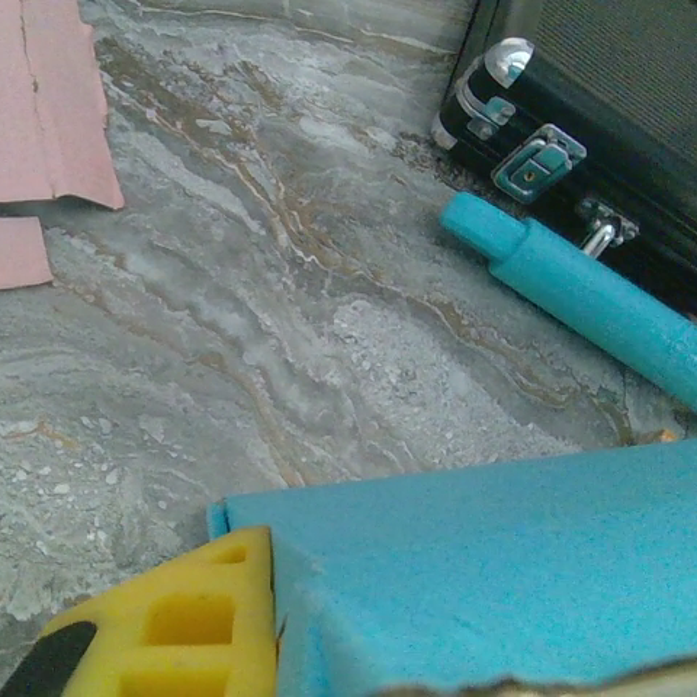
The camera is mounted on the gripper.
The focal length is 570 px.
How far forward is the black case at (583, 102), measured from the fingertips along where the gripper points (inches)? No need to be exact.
9 in

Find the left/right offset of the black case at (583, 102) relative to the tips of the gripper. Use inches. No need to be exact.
right 6 in

